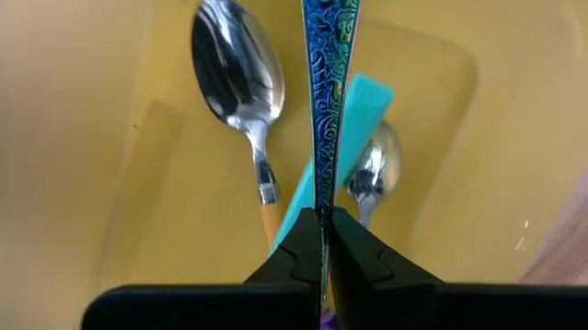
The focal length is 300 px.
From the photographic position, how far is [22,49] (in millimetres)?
166

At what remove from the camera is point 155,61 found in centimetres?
15.6

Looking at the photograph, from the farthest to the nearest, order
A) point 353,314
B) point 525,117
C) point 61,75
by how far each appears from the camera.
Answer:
point 61,75
point 525,117
point 353,314

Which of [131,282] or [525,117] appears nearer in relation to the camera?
[525,117]

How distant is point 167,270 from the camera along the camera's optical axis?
0.182 m

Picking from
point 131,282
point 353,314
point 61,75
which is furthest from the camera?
point 131,282

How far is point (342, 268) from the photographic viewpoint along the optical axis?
0.248 ft

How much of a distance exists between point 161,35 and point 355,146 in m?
0.114

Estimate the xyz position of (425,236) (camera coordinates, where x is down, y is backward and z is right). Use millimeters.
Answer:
(38, -158, 70)

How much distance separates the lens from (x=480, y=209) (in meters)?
0.152

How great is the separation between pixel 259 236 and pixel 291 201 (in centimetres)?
2.9

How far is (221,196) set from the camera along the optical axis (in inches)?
6.59

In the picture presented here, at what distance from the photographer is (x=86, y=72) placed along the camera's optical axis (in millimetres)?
161

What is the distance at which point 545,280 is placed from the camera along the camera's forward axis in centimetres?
15.4

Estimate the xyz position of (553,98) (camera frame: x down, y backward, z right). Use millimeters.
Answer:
(-31, -138, 122)

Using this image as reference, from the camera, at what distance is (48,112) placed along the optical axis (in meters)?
0.169

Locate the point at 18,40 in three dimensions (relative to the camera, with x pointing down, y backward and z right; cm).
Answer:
(-6.9, -16.6, -15.2)

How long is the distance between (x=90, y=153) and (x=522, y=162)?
9.10 inches

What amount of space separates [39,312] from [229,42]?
22.1 cm

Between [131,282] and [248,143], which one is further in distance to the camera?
[131,282]

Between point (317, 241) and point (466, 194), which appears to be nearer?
point (317, 241)

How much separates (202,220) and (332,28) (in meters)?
0.131

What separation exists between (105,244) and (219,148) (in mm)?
98
